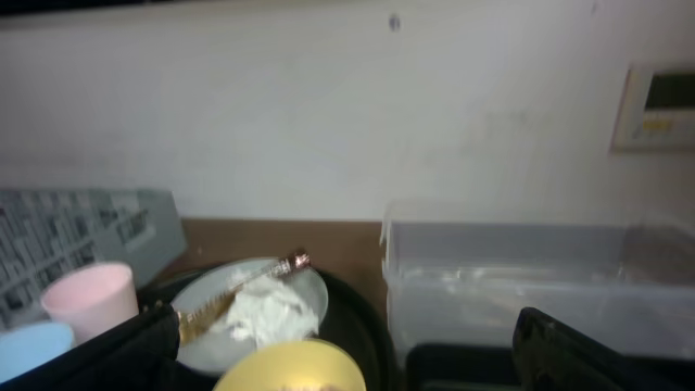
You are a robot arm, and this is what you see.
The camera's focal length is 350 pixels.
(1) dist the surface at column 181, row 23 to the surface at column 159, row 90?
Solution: 12.6 centimetres
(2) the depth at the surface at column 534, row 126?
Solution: 55.7 centimetres
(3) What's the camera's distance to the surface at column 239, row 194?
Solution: 68.0 centimetres
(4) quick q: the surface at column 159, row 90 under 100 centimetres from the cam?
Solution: yep
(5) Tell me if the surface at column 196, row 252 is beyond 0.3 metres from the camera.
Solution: yep
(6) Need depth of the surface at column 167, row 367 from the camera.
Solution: 8.9 centimetres
